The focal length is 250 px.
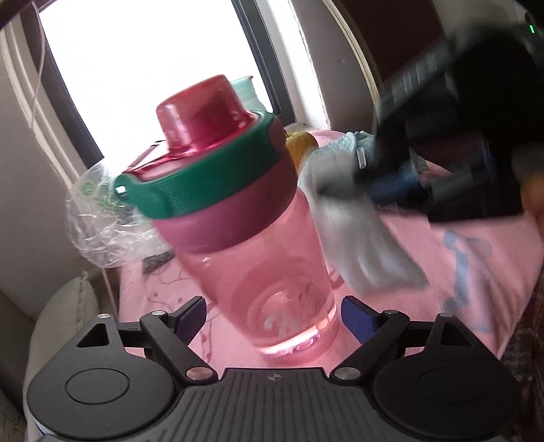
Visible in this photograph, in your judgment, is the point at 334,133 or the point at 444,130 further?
the point at 334,133

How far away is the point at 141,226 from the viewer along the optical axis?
34.3 centimetres

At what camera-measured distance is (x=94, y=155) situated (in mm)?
453

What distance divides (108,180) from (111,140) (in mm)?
292

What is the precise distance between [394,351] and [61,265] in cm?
62.4

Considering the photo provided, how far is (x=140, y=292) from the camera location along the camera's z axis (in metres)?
0.326

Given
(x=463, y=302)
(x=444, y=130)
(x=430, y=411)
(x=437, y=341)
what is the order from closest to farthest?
(x=430, y=411), (x=437, y=341), (x=444, y=130), (x=463, y=302)

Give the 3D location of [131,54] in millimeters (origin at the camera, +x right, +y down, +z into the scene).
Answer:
(-345, -441, 414)

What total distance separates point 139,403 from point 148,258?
1.245 ft

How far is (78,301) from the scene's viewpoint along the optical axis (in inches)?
12.90

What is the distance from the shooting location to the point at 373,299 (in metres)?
0.211

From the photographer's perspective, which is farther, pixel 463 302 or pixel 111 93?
pixel 111 93

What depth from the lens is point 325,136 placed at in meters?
0.512

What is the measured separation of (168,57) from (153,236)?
45.4cm

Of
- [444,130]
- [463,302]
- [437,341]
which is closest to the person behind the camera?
[437,341]

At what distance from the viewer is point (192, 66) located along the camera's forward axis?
488 millimetres

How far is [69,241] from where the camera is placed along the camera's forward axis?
0.408m

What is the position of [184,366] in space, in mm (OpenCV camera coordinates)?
(-26, 37, 62)

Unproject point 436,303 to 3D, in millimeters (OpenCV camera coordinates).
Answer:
(153, 63, 195)

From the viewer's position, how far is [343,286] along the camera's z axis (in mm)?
231

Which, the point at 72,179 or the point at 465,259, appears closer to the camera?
the point at 465,259

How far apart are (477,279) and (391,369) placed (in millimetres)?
239

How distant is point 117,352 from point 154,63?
0.644 meters
